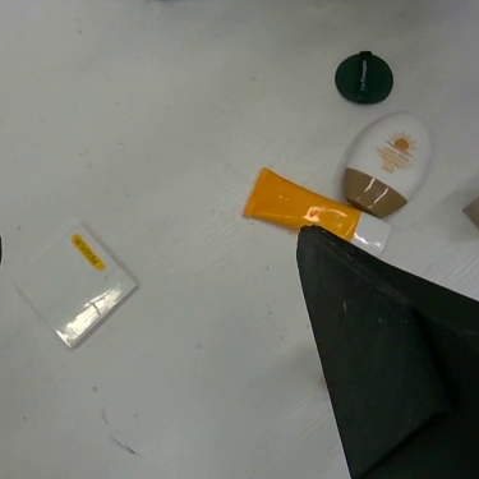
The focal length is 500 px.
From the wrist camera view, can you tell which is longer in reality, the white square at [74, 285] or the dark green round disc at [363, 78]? the white square
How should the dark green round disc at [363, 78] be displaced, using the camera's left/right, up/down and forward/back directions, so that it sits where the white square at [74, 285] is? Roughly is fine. left 0.26m, then down 0.18m, then back 0.03m
